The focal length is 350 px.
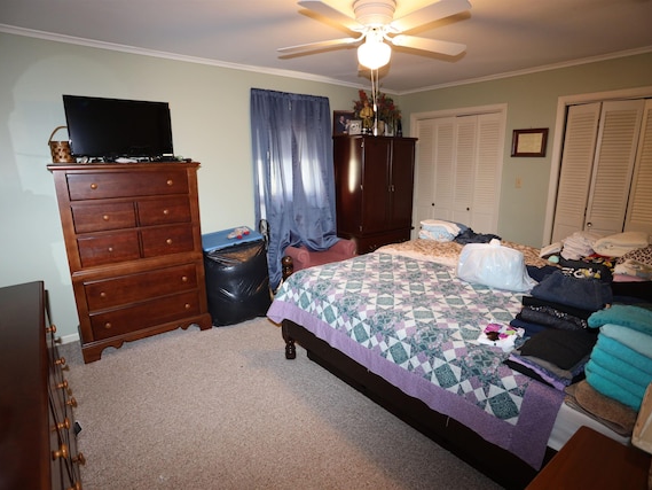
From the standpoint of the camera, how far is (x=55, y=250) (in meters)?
2.99

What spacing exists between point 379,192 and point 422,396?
312 centimetres

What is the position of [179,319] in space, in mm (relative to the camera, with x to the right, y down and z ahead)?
(-1355, 688, 3244)

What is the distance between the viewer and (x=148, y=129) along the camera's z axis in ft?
9.83

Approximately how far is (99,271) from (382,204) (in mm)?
3154

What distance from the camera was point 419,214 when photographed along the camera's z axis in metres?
5.18

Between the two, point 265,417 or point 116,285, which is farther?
point 116,285

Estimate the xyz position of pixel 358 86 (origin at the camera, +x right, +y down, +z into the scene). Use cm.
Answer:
(42, -207, 458)

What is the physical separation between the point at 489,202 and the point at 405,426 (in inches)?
126

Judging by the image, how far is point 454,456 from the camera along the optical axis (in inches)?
75.3

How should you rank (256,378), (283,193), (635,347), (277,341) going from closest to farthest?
(635,347) < (256,378) < (277,341) < (283,193)

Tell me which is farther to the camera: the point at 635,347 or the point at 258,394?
the point at 258,394

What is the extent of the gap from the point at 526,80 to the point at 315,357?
146 inches

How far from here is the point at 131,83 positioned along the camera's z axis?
310cm

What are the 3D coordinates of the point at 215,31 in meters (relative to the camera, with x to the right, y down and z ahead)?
(-0.83, -1.61, 2.65)

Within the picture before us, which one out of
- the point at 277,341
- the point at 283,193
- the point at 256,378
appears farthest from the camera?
the point at 283,193

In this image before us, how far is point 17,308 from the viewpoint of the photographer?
1.75 metres

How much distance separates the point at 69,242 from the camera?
2657mm

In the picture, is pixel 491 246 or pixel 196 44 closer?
pixel 491 246

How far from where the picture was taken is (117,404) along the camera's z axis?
7.68 ft

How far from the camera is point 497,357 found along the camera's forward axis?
59.8 inches

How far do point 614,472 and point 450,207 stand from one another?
4.18 metres

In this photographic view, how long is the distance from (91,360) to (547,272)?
139 inches
